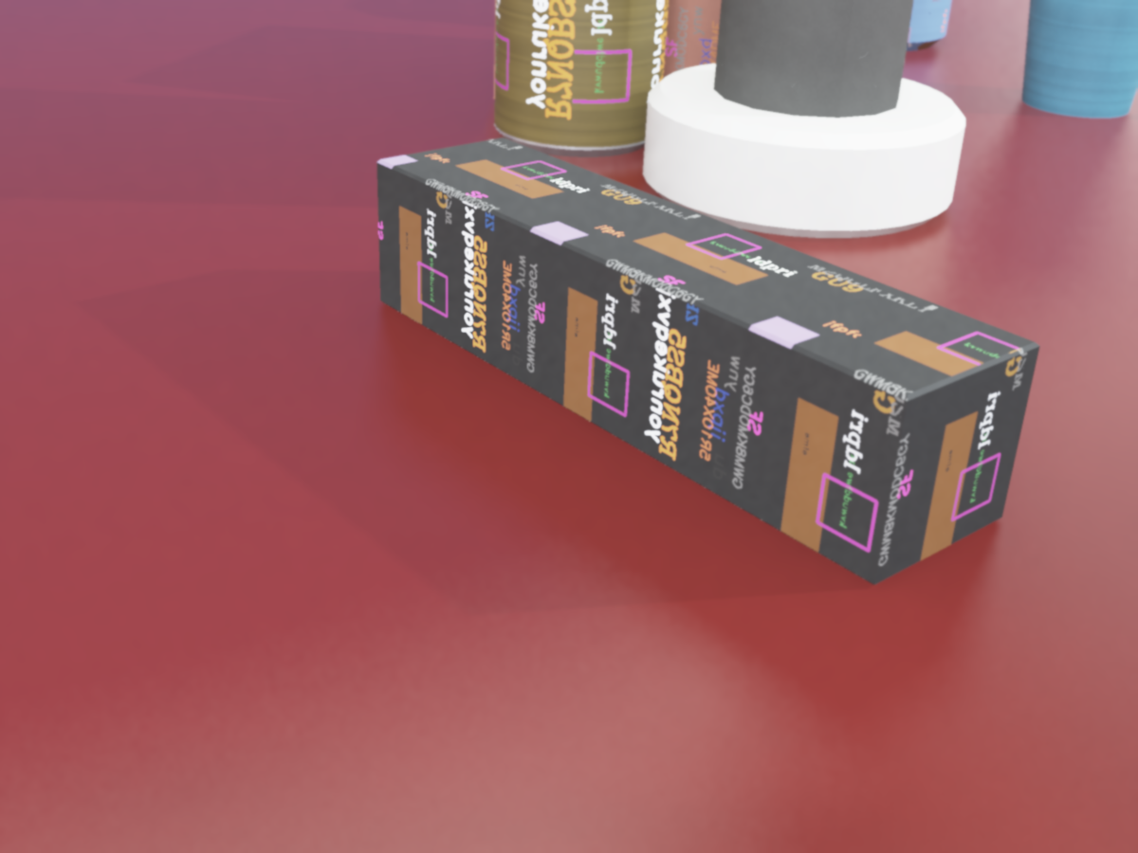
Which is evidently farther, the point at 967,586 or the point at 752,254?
the point at 752,254

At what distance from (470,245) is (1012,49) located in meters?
0.503

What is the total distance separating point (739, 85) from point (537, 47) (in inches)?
3.36

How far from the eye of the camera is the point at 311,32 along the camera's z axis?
70.0cm

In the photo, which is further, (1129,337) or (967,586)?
(1129,337)

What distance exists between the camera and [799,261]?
0.304m

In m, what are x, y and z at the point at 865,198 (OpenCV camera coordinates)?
(0.096, -0.074, 0.437)

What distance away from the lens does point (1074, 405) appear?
340mm

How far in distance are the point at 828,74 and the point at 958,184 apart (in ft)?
0.306

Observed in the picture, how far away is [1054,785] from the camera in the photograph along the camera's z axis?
215 millimetres

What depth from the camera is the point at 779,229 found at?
0.443 m

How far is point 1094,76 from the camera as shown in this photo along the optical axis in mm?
595

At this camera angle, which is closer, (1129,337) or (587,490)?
(587,490)

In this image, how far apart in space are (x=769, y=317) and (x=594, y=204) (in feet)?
0.252

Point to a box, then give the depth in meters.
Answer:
(714, 349), 0.279 meters

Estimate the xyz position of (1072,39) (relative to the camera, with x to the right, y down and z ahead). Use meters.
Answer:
(0.221, -0.170, 0.591)

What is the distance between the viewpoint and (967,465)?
268mm

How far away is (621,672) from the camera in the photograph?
236 millimetres
